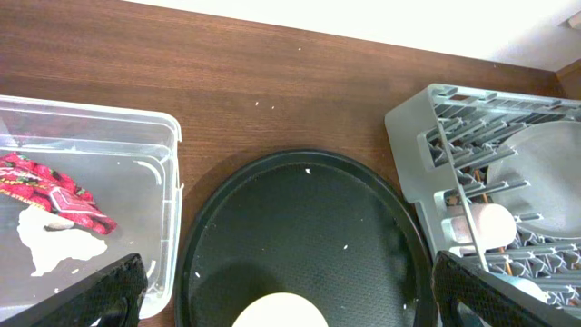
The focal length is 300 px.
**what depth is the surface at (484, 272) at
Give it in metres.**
0.076 metres

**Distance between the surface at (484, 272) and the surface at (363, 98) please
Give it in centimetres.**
50.3 centimetres

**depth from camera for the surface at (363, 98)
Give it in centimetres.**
54.8 centimetres

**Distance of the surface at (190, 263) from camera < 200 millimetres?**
No

